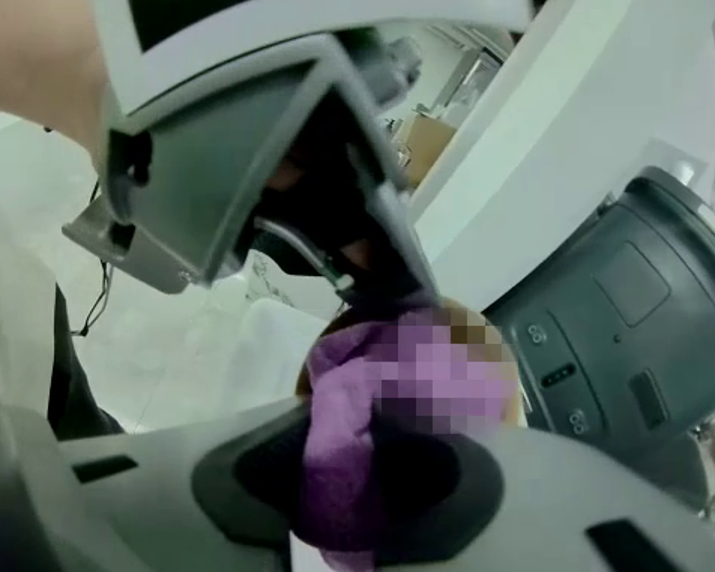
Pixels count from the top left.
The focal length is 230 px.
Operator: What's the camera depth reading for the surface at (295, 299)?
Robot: 107.1cm.
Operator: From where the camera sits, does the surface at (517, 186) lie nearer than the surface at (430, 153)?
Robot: Yes.
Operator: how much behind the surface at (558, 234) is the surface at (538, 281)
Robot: 9.5cm.
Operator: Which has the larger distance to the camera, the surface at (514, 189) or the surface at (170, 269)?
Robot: The surface at (514, 189).
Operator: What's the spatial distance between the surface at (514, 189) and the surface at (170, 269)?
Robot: 49.8cm.
